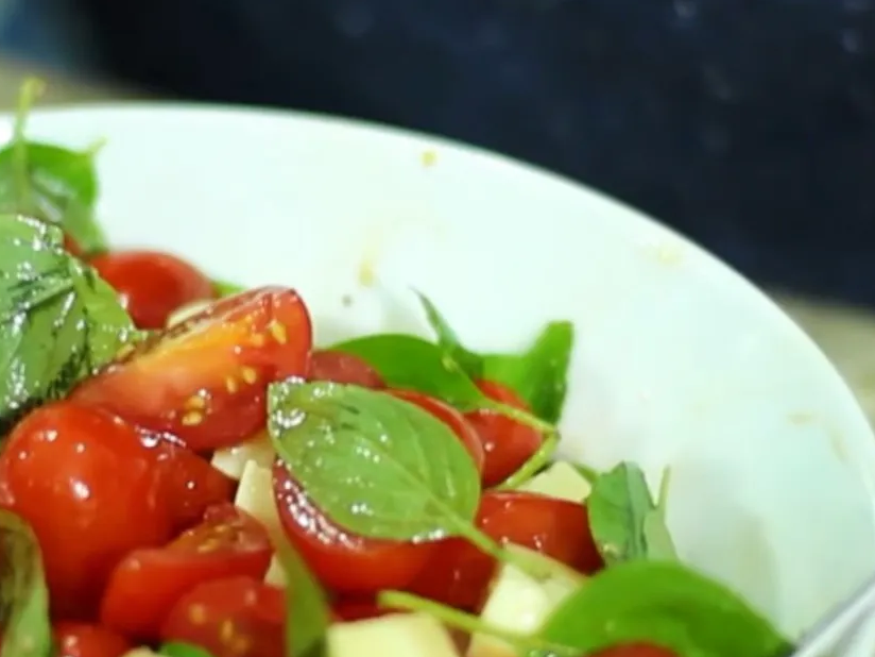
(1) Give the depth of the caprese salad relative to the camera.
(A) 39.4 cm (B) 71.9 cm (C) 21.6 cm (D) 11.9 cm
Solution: (A)
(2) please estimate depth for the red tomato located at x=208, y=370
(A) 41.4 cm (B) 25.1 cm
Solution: (A)
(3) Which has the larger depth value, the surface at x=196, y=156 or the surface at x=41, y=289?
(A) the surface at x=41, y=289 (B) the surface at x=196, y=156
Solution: (B)
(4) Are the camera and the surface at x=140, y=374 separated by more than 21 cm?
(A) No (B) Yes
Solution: (B)
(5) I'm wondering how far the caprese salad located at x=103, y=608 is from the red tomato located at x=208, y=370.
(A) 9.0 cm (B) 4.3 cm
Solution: (B)
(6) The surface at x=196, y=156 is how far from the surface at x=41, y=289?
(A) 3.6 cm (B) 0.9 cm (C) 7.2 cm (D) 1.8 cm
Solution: (C)
